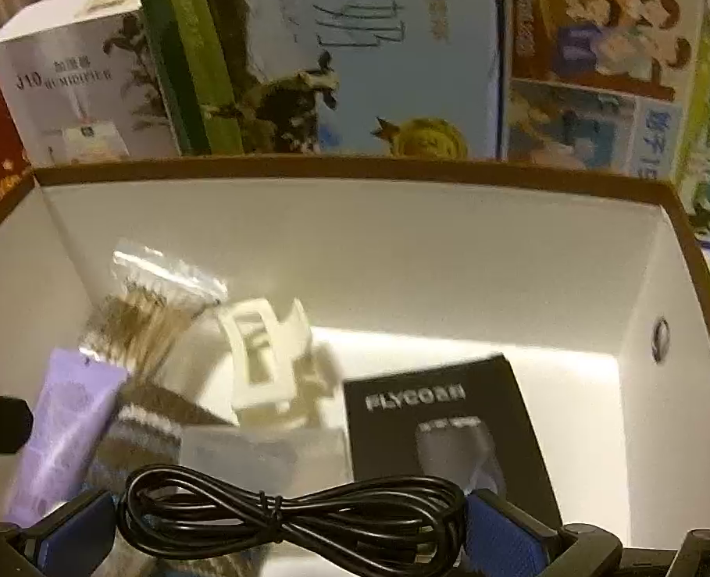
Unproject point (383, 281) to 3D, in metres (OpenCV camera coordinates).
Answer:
(0.015, -0.004, 0.306)

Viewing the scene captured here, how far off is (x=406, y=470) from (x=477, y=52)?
0.227 m

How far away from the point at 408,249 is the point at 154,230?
139 mm

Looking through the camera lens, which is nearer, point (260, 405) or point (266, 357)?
point (260, 405)

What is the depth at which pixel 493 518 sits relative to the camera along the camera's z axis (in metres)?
0.114

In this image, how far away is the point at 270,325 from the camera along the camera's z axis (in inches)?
12.12

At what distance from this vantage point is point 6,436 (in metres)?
0.142

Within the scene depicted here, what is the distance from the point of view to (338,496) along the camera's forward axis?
133mm

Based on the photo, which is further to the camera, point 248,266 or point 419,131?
point 419,131

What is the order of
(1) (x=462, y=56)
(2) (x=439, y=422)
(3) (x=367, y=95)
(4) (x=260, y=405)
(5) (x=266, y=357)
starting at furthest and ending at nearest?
(3) (x=367, y=95) → (1) (x=462, y=56) → (5) (x=266, y=357) → (4) (x=260, y=405) → (2) (x=439, y=422)

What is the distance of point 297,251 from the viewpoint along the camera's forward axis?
0.992 ft

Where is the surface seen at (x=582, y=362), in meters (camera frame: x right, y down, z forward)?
(0.129, 0.039, 0.310)

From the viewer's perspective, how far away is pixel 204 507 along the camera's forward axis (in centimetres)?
13.2

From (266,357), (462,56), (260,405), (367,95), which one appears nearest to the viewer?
(260,405)

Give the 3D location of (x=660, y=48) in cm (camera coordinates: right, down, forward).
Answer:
(19.1, -15.2, 30.5)

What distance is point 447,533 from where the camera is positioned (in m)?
0.123

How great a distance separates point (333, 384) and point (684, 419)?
18.1cm

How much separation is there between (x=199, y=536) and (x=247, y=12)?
0.927 feet

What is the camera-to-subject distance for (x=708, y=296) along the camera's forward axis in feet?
0.625

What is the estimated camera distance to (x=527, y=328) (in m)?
0.309

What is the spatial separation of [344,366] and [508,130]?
0.193m

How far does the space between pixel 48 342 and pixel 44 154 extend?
6.35 inches

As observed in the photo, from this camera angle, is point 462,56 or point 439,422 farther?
point 462,56
